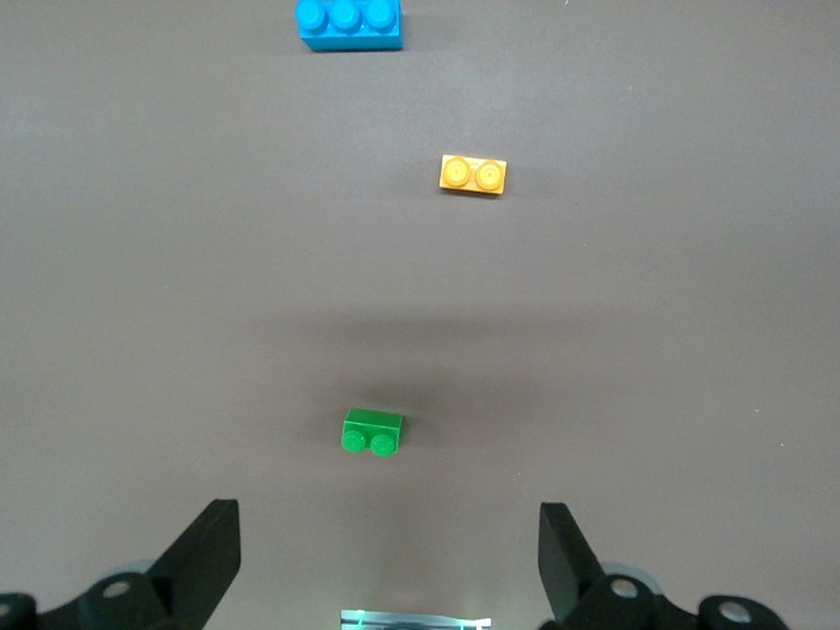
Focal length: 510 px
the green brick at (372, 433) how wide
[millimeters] That'd be about 44 mm.
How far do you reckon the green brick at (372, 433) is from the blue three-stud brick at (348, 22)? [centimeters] I'd say 40.6 cm.
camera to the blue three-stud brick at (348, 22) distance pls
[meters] Looks like 0.456 m.
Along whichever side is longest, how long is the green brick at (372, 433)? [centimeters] Looks like 6.5 cm.
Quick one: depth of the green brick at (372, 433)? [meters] It's about 0.559 m away.
